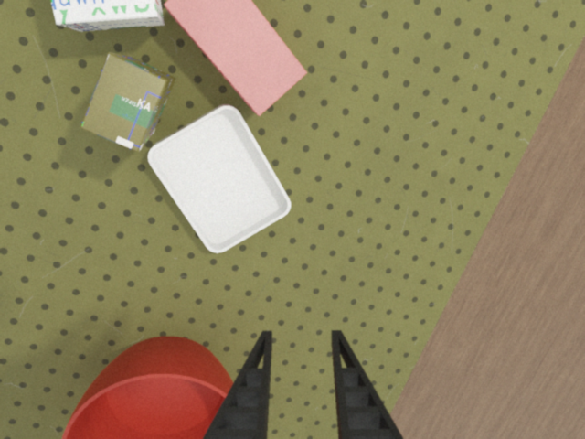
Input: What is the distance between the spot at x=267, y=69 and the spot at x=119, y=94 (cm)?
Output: Around 10.2 centimeters.
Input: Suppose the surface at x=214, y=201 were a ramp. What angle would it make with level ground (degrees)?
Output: Around 0°.
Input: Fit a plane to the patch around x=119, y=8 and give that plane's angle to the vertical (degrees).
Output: Around 90°.
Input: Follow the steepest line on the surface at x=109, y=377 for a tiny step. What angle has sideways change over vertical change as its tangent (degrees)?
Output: Around 6°.
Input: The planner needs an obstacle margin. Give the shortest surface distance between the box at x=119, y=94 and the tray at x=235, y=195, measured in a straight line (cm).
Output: Around 0.7 centimeters.
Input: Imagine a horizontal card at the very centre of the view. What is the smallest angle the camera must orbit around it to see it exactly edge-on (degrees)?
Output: Around 69°.
